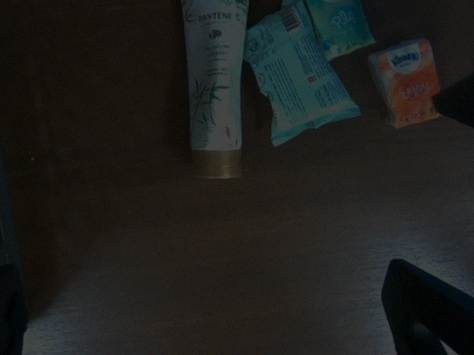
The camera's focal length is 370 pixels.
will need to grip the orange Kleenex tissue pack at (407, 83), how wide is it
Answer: 0.055 m
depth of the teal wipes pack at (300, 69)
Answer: 0.325 m
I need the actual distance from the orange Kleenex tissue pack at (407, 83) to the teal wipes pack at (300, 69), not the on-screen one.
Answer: 0.105 m
